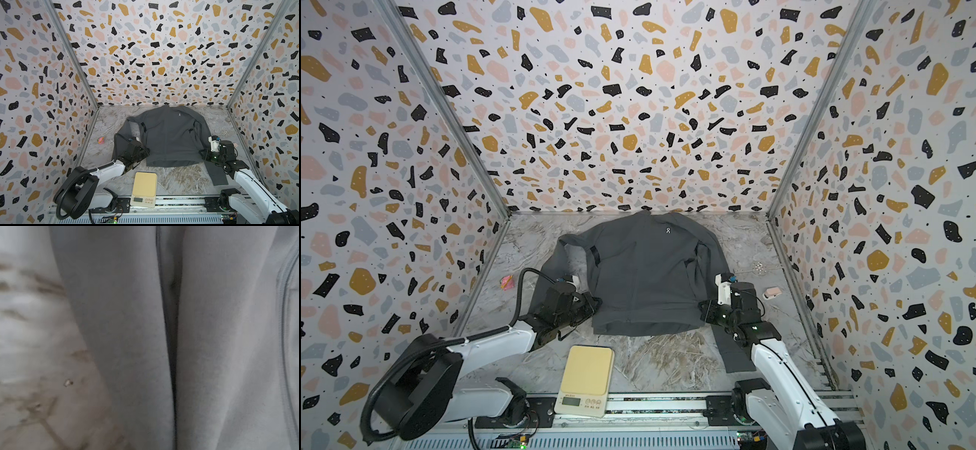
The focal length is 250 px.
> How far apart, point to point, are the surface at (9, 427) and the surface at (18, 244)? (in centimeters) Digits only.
7.4
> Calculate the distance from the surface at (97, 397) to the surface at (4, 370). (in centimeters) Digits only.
4.5
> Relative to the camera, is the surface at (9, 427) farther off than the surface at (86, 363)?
no
